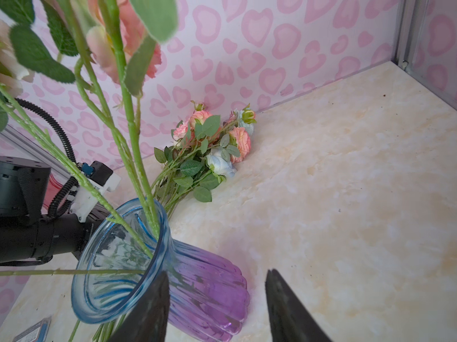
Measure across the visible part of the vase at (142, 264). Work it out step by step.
Physical span ≈ 21.5 cm
Edges: (81, 255), (246, 281)
Span in pixels = √((246 - 81)² + (281 - 255)²) = 167 px
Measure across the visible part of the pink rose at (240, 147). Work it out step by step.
Physical span ≈ 7.5 cm
Edges: (239, 127), (241, 160)
Span in pixels = √((241 - 239)² + (160 - 127)²) = 33 px
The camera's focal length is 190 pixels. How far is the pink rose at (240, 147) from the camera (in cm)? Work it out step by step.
Depth = focal length × physical span / span in pixels = 190 × 7.5 / 33 = 43.2 cm
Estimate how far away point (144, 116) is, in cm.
64.1
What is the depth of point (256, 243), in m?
0.342
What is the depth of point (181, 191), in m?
0.477
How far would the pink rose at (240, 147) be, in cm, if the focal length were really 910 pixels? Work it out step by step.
Depth = focal length × physical span / span in pixels = 910 × 7.5 / 33 = 206.8 cm
